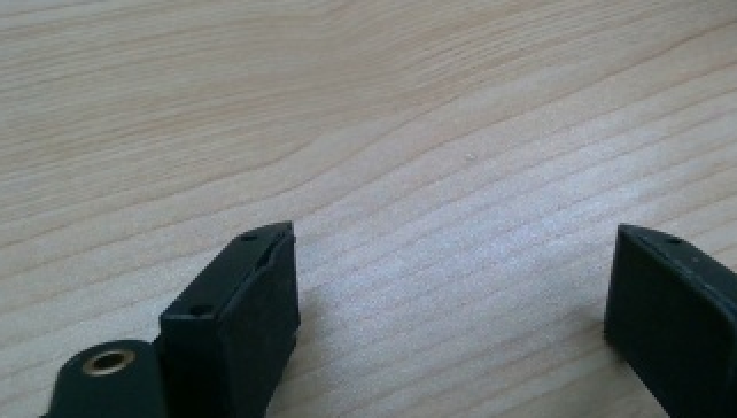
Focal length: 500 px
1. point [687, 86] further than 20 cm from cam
No
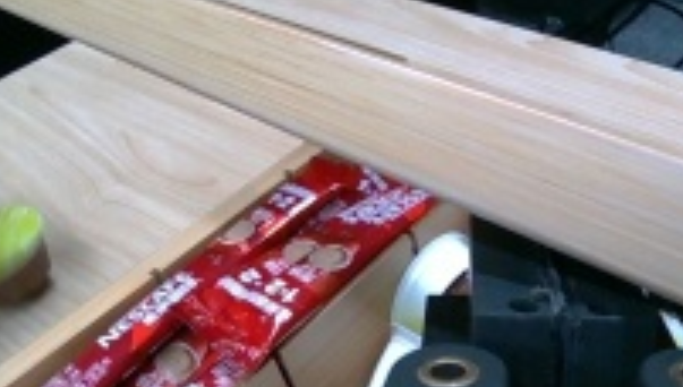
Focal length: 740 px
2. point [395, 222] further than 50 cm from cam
No
